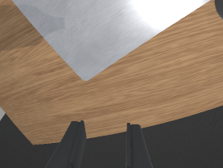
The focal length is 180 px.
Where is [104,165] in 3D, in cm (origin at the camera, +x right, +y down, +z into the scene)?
(-10.2, 101.4, 204.4)

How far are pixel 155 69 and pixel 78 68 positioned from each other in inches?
7.39

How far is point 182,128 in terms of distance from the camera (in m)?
1.558

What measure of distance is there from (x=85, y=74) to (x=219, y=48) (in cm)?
33.4

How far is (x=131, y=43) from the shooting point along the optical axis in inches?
14.78

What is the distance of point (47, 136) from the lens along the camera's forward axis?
1.974 feet

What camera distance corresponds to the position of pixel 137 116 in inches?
19.51

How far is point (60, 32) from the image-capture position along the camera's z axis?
37.8cm

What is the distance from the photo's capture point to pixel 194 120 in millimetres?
1495

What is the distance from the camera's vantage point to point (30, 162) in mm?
2311

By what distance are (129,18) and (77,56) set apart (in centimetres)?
15.1

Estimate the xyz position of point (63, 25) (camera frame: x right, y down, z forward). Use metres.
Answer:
(-0.108, -0.128, 0.367)

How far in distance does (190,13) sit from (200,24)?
0.115ft

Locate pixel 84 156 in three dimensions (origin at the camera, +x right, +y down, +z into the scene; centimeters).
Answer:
(-32.4, 86.1, 196.8)

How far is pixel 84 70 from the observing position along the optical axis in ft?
1.401

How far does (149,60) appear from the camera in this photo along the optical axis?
394 mm
